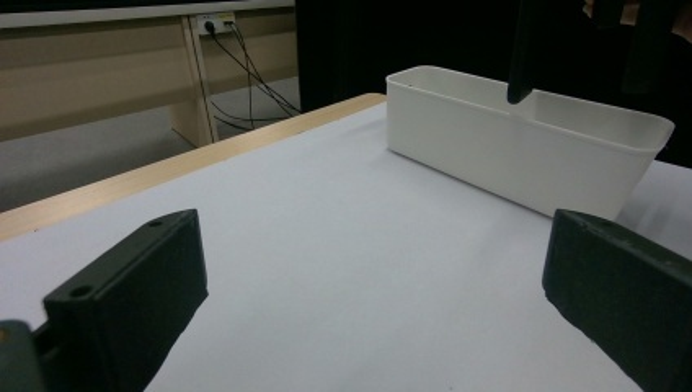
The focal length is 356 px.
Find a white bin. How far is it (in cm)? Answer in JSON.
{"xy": [524, 147], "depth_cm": 33.9}
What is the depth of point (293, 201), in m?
0.378
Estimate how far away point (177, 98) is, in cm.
160.5
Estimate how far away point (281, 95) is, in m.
2.324
